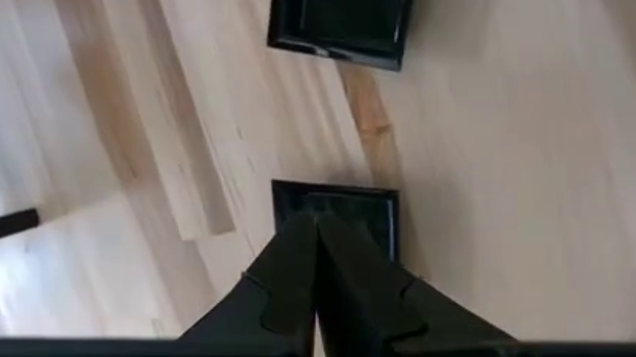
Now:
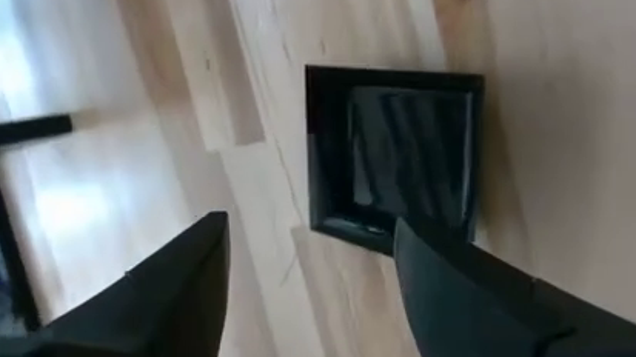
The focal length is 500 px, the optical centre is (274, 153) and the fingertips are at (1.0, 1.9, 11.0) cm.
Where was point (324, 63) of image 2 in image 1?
[285, 179]
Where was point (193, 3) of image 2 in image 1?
[168, 127]
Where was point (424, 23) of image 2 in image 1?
[354, 152]
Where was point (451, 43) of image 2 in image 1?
[374, 163]
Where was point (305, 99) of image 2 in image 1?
[273, 205]
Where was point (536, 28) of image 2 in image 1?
[427, 155]
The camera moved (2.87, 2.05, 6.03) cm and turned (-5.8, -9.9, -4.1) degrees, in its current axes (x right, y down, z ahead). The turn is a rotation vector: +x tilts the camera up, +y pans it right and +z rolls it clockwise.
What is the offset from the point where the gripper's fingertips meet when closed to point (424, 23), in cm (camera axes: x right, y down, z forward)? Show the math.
Match in image 1: (354, 152)
Lens distortion: small
Without the rotation = (354, 152) rotated by (5.8, 9.9, 4.1) degrees = (448, 109)
Shift in y = 109 - 23 = 86 px
Pixels from centre = 109 - 153 = -44 px
Depth = (focal length · move down - pixels from centre · move ahead) / shift = (500 · 2.05 - (-44) · 6.03) / 86 = (1025 - (-265.32)) / 86 = 1290.32 / 86 = 15.0 cm
Right of the camera = (x - centre x) · depth / focal length = (424 - 274) · 15.0 / 500 = 4.5 cm
Down from the camera = (y - centre y) · depth / focal length = (23 - 153) · 15.0 / 500 = -3.9 cm
Offset = (right, down, depth) - fingertips = (4.5, -3.9, 15.0) - (1.0, 1.9, 11.0) = (3.5, -5.8, 4.0) cm
If I closed now, would that point be between the fingertips? no
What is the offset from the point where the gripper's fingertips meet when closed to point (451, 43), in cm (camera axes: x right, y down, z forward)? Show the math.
Match in image 1: (374, 163)
Lens distortion: small
Without the rotation = (374, 163) rotated by (5.8, 9.9, 4.1) degrees = (469, 122)
Shift in y = 122 - 43 = 79 px
Pixels from centre = 122 - 153 = -31 px
Depth = (focal length · move down - pixels from centre · move ahead) / shift = (500 · 2.05 - (-31) · 6.03) / 79 = (1025 - (-186.93)) / 79 = 1211.93 / 79 = 15.3 cm
Right of the camera = (x - centre x) · depth / focal length = (451 - 274) · 15.3 / 500 = 5.4 cm
Down from the camera = (y - centre y) · depth / focal length = (43 - 153) · 15.3 / 500 = -3.4 cm
Offset = (right, down, depth) - fingertips = (5.4, -3.4, 15.3) - (1.0, 1.9, 11.0) = (4.4, -5.3, 4.3) cm
If I closed now, would that point be between the fingertips? no
